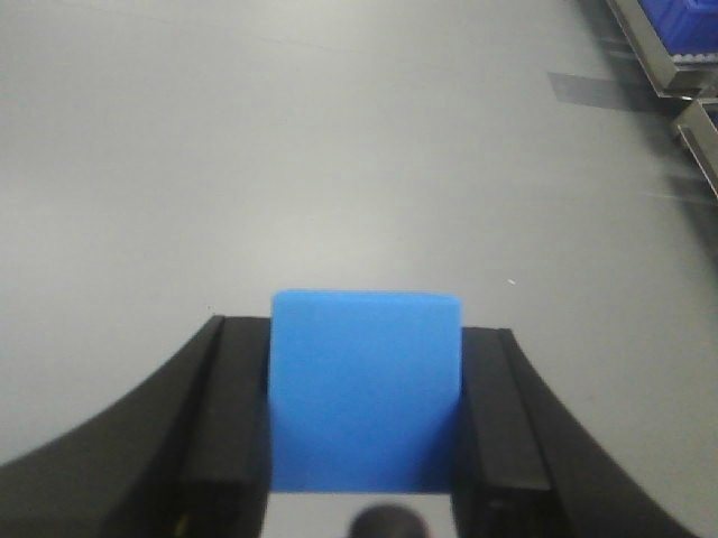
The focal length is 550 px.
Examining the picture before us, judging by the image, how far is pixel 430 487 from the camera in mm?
101

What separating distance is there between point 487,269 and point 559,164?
50.0 centimetres

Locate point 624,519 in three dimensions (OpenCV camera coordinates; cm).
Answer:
(3.1, 3.1, 6.3)

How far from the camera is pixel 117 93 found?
55.80 inches

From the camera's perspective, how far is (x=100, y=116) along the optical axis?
136.3cm

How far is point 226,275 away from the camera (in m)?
1.18

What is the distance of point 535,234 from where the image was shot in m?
1.43

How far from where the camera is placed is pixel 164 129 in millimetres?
1382

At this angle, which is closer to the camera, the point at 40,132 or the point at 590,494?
the point at 590,494

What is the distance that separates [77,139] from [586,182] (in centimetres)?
135.0

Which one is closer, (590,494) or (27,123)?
(590,494)

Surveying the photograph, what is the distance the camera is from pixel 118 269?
3.745ft

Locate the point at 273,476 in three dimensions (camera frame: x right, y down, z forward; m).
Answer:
(-0.013, 0.042, 0.099)

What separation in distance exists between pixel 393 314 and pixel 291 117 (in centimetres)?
144.9

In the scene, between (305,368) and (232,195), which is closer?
(305,368)

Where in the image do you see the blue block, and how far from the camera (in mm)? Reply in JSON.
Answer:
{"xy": [365, 392], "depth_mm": 96}

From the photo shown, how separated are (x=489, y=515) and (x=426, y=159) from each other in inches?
58.02

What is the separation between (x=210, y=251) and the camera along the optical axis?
1.21 meters
